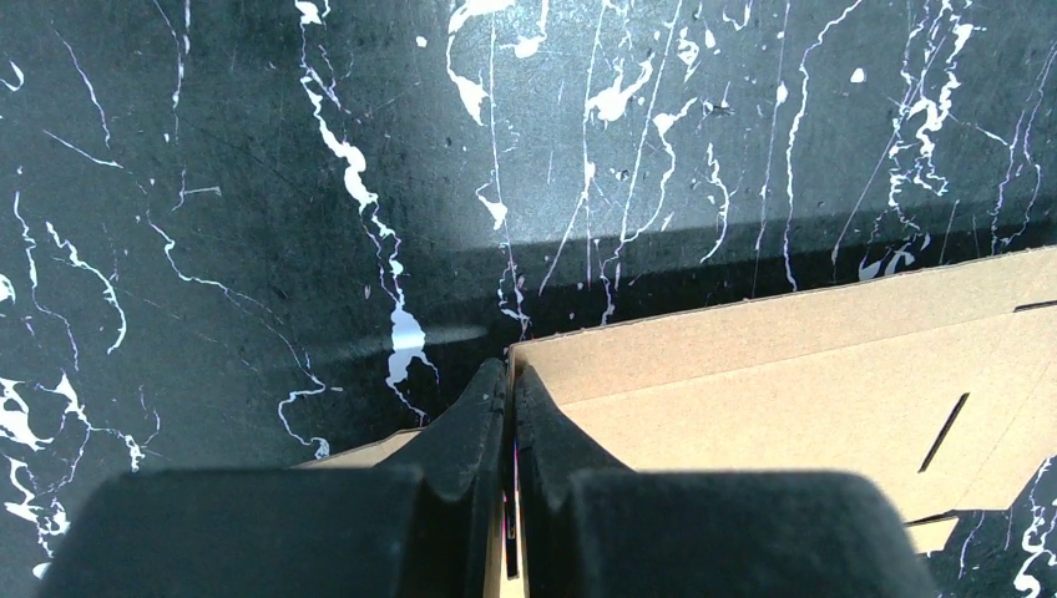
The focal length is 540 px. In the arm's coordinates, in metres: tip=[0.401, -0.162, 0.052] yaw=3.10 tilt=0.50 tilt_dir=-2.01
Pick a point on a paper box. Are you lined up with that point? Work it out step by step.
Paper box: pixel (798, 374)
Going straight down, the gripper lands at: (490, 317)
Offset right in the picture ≈ 0.106 m
Offset up in the picture ≈ -0.022 m
Picture right, in the arm's axes = (cos(yaw), sin(yaw)) = (cos(3.10), sin(3.10)) = (-0.999, 0.042)
Picture up, in the arm's axes = (-sin(yaw), cos(yaw)) = (-0.042, -0.999)
Move = offset right * picture right + offset up * picture up = 0.106 * (-0.999, 0.042) + (-0.022) * (-0.042, -0.999) = (-0.105, 0.026) m
Goal = tip + move = (0.401, -0.162) + (-0.105, 0.026) = (0.296, -0.136) m
Length of the move = sqrt((-0.105)^2 + 0.026^2) = 0.108 m
Lined up (within 0.02 m)? 0.108 >= 0.02, so no
